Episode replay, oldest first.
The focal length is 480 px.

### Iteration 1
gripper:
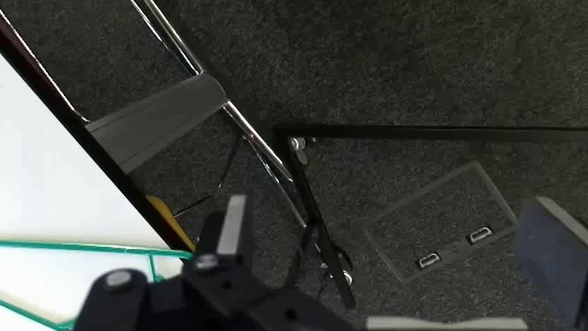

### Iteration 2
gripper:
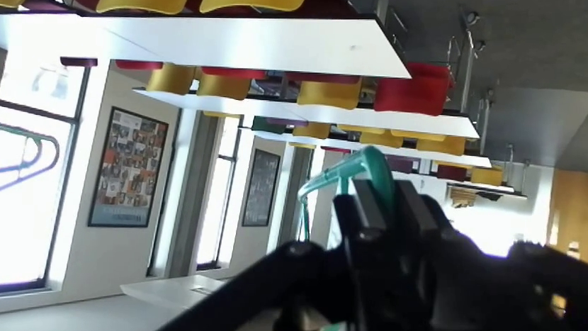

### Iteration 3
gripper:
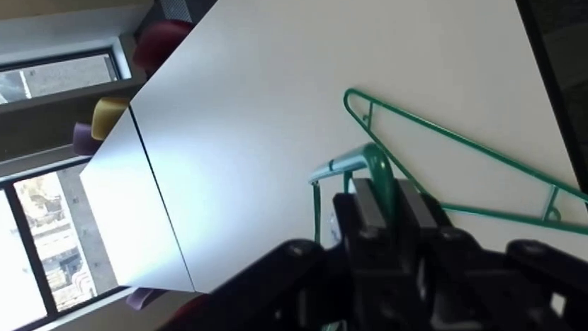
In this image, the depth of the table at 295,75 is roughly 902 millimeters.
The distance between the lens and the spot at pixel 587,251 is 559 millimeters.
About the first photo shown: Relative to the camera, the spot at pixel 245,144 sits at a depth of 1264 millimeters.
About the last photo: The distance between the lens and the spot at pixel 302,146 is 954 millimeters.
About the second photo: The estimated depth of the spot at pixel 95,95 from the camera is 4803 millimeters.
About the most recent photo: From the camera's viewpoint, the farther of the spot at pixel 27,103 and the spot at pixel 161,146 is the spot at pixel 27,103.
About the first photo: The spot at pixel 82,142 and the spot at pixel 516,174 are 983 millimeters apart.
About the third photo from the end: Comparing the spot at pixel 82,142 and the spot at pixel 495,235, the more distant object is the spot at pixel 495,235.
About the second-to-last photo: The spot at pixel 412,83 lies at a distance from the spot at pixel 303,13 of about 1321 millimeters.
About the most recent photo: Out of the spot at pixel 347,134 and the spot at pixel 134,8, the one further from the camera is the spot at pixel 134,8.
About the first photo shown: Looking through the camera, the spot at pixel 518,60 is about 1058 millimeters away.
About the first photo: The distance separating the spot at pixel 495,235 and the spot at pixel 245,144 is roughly 671 millimeters.
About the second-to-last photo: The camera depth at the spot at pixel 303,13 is 1874 millimeters.
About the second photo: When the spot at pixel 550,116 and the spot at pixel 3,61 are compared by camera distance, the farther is the spot at pixel 550,116.
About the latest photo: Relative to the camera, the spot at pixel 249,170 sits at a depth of 1164 millimeters.
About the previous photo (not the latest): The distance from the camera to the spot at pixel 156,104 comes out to 5564 millimeters.
